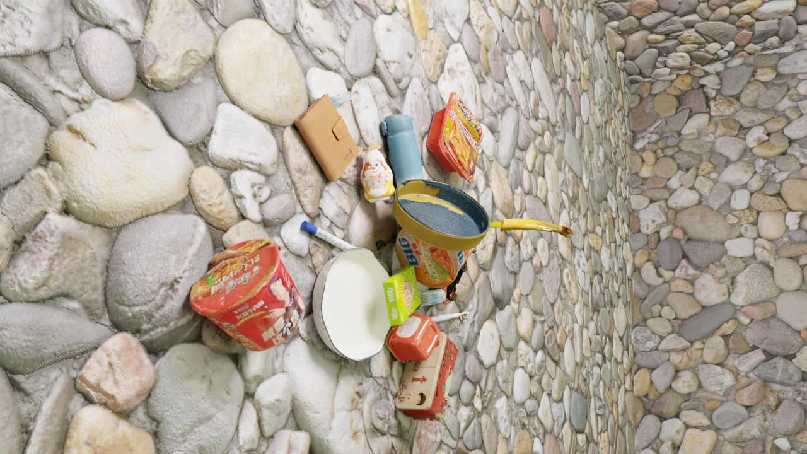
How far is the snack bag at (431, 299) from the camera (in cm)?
127.1
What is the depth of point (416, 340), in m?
1.123
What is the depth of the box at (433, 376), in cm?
119.5
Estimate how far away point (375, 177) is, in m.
1.114
